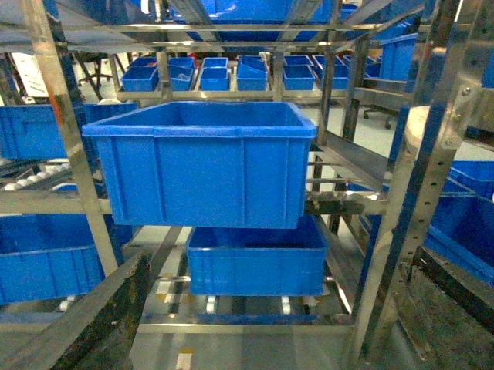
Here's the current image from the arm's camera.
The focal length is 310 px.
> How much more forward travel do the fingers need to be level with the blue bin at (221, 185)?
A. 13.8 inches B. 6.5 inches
A
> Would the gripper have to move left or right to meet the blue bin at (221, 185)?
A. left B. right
A
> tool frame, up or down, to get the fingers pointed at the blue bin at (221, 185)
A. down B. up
A
